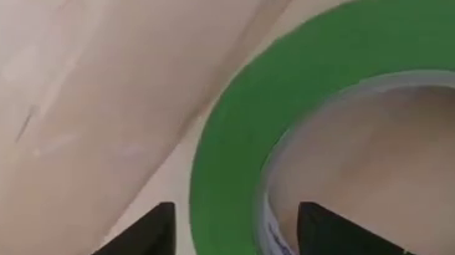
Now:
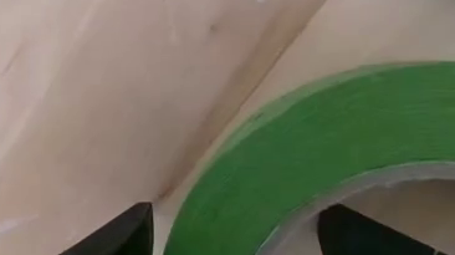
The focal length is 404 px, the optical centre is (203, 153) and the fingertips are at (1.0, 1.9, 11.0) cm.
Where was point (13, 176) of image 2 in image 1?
[69, 98]
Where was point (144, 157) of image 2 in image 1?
[176, 80]
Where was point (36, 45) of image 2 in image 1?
out of view
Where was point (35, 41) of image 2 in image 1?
out of view
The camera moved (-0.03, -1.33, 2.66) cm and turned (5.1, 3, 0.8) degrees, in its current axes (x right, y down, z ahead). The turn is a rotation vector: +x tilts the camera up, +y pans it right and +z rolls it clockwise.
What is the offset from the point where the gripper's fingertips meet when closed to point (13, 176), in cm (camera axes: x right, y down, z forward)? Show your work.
Same point in image 1: (69, 98)
Lens distortion: small
Corrected for the turn = (69, 98) rotated by (-5.1, -3, -0.8) degrees = (46, 136)
Shift in y = 136 - 176 = -40 px
Pixels from centre = 136 - 153 = -17 px
Depth = (focal length * move down - pixels from centre * move ahead) / shift = (404 * (-1.33) - (-17) * 2.66) / (-40) = (-537.32 - (-45.22)) / (-40) = -492.1 / (-40) = 12.3 cm
Right of the camera = (x - centre x) * depth / focal length = (13 - 203) * 12.3 / 404 = -5.8 cm
Down from the camera = (y - centre y) * depth / focal length = (176 - 153) * 12.3 / 404 = 0.7 cm
Offset = (right, down, depth) - fingertips = (-5.8, 0.7, 12.3) - (1.0, 1.9, 11.0) = (-6.8, -1.2, 1.3) cm
Would the fingertips close on that exact spot? no
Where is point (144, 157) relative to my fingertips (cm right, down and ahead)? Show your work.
Same point in image 1: (176, 80)
Lens distortion: small
Corrected for the turn = (176, 80) rotated by (-5.1, -3, -0.8) degrees = (154, 117)
Shift in y = 117 - 157 = -40 px
Pixels from centre = 117 - 153 = -36 px
Depth = (focal length * move down - pixels from centre * move ahead) / shift = (404 * (-1.33) - (-36) * 2.66) / (-40) = (-537.32 - (-95.76)) / (-40) = -441.56 / (-40) = 11.0 cm
Right of the camera = (x - centre x) * depth / focal length = (144 - 203) * 11.0 / 404 = -1.6 cm
Down from the camera = (y - centre y) * depth / focal length = (157 - 153) * 11.0 / 404 = 0.1 cm
Offset = (right, down, depth) - fingertips = (-1.6, 0.1, 11.0) - (1.0, 1.9, 11.0) = (-2.6, -1.8, 0.0) cm
Would the fingertips close on that exact spot? maybe
